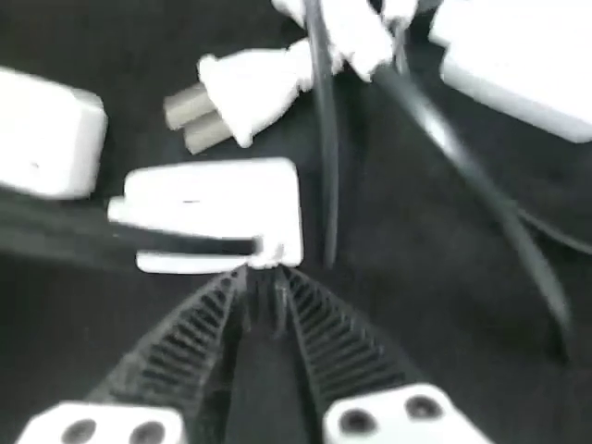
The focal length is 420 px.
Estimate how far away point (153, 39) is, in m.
0.132
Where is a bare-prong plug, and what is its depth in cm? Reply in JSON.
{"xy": [245, 88], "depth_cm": 11.6}
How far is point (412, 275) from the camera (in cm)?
13.8
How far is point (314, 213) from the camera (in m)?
0.137
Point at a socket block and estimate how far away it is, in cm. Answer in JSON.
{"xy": [217, 208], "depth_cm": 12.9}
